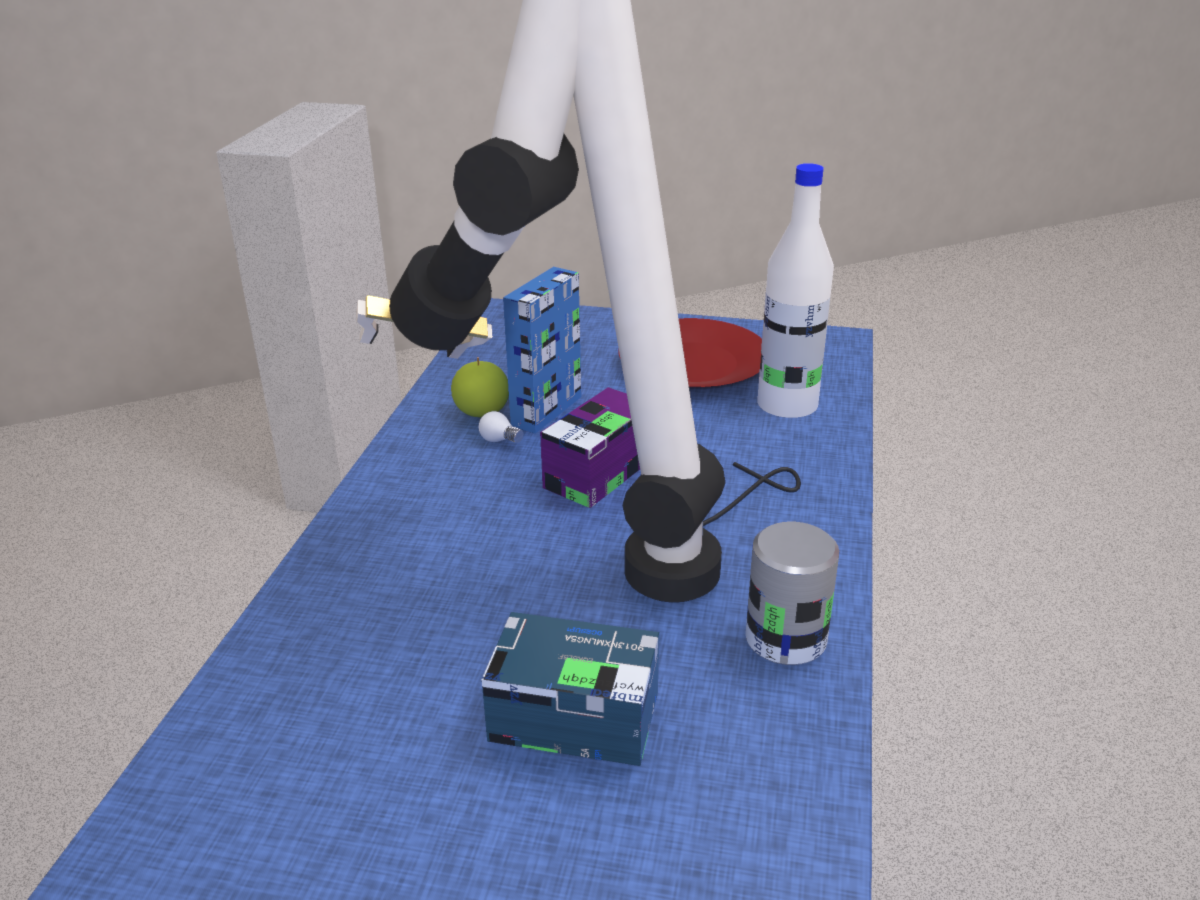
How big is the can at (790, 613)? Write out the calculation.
Physical size ≈ 12.6 cm
Edge pixels: (786, 664), (798, 522)
Size in the image = √((798 − 786)² + (664 − 522)²) = 143 px
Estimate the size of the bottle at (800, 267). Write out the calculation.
Physical size ≈ 30.6 cm
Edge pixels: (784, 416), (812, 164)
Size in the image = √((812 − 784)² + (416 − 164)²) = 254 px
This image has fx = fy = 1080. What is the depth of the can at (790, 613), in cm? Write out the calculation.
Distance = focal length × physical size / size in the image = 1080 × 12.6 / 143 = 95.2 cm
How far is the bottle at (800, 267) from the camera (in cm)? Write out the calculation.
Distance = focal length × physical size / size in the image = 1080 × 30.6 / 254 = 130.1 cm
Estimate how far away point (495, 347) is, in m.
1.509
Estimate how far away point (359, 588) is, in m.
1.064
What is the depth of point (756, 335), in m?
1.487
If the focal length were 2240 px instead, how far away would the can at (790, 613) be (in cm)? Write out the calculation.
Distance = focal length × physical size / size in the image = 2240 × 12.6 / 143 = 197.4 cm
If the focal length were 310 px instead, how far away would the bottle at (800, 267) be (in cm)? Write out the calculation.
Distance = focal length × physical size / size in the image = 310 × 30.6 / 254 = 37.3 cm
